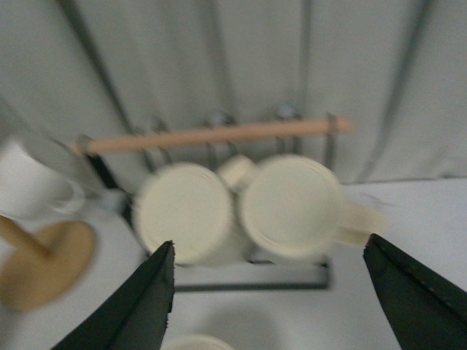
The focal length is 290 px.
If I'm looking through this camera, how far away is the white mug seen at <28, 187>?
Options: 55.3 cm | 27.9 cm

27.9 cm

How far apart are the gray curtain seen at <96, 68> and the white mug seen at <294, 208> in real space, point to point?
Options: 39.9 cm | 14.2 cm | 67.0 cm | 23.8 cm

23.8 cm

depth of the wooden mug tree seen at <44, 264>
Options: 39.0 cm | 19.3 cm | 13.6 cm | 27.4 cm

39.0 cm

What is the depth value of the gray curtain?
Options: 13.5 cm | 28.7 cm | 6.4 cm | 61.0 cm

28.7 cm

